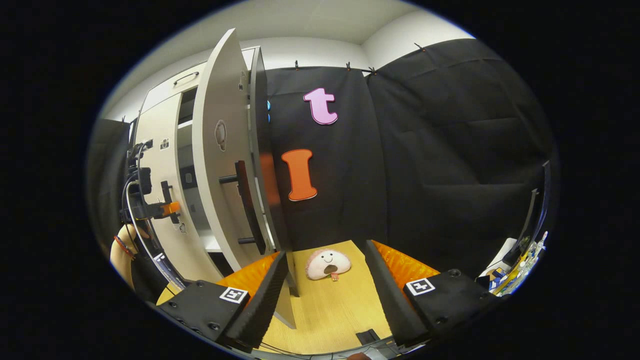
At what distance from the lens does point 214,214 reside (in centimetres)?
6.0

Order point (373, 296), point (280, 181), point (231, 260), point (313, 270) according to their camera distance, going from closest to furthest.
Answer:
point (231, 260)
point (373, 296)
point (313, 270)
point (280, 181)

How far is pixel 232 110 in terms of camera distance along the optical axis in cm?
9.8

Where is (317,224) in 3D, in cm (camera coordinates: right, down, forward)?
(-0.9, 11.1, 37.6)

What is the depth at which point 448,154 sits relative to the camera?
23.7cm

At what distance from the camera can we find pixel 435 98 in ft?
0.726

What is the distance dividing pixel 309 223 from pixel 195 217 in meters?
0.259

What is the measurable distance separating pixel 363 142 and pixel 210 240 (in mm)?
391

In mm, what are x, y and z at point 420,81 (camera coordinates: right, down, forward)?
(224, -263, 235)

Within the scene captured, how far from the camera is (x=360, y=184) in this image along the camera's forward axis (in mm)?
386

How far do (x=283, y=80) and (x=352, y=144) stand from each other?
257 mm

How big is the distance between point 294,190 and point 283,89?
0.280m

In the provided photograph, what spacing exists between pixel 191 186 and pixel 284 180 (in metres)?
0.200

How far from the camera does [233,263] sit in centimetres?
6.6

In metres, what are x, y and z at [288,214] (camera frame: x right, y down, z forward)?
(-0.074, 0.079, 0.357)

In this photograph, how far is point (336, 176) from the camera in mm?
372

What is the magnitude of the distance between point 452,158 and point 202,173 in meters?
0.358

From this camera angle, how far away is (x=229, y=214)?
77mm

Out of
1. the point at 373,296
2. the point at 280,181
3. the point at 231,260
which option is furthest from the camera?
the point at 280,181

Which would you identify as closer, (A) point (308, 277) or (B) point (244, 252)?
(B) point (244, 252)

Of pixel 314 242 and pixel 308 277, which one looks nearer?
pixel 308 277

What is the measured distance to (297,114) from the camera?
1.088 feet

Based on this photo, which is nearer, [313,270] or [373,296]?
[373,296]
